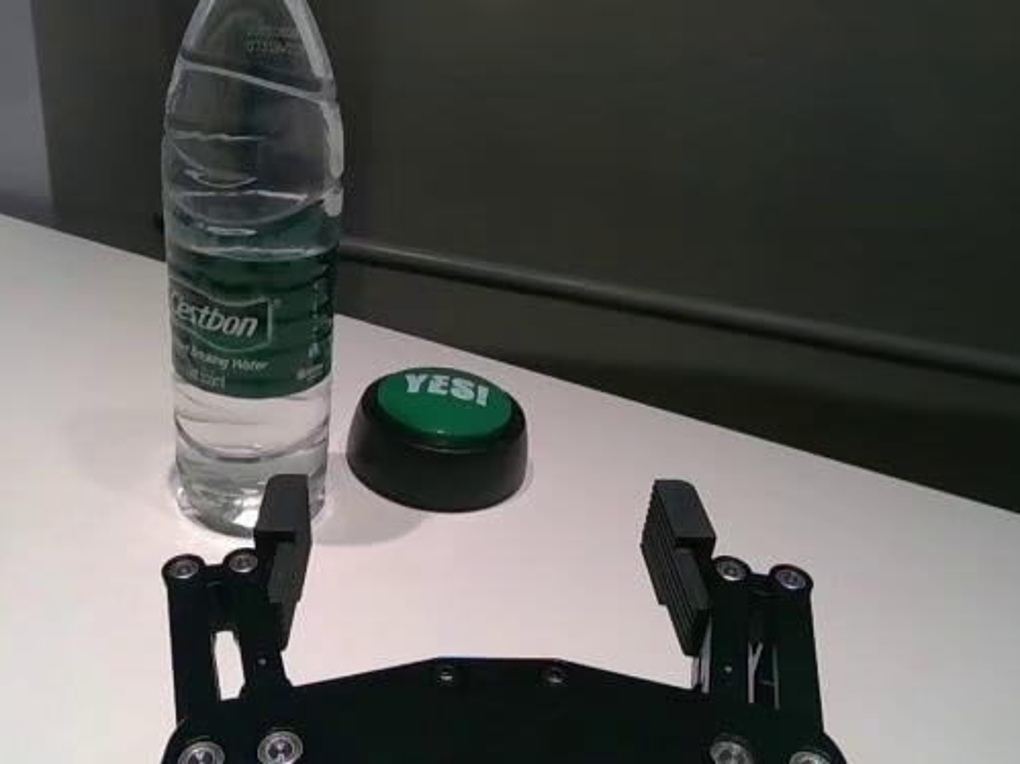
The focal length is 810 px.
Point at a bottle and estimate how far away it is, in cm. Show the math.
Location: (254, 131)
Edges: (166, 217), (338, 217)
Span in the image = 338 - 166 = 172 px
Real span ~ 5.8 cm
Distance = focal length * real span / span in the image = 810 * 5.8 / 172 = 27.3 cm
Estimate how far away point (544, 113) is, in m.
0.85
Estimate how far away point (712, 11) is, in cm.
76.5
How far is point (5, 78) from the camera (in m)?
0.59
